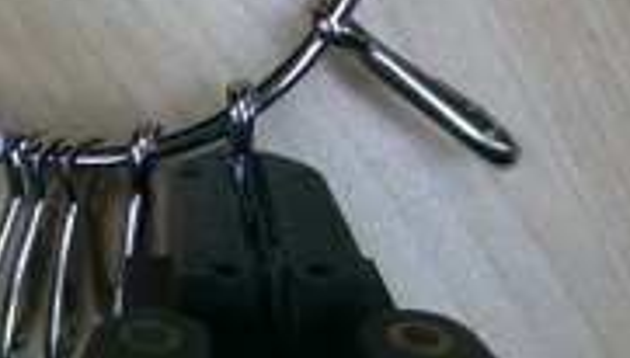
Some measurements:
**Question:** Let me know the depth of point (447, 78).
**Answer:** about 12.2 centimetres

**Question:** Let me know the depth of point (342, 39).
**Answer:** about 11.7 centimetres

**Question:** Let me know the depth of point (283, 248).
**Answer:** about 8.4 centimetres

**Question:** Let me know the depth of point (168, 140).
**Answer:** about 11.3 centimetres

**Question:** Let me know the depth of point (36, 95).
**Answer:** about 11.1 centimetres

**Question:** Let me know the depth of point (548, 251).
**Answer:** about 12.8 centimetres

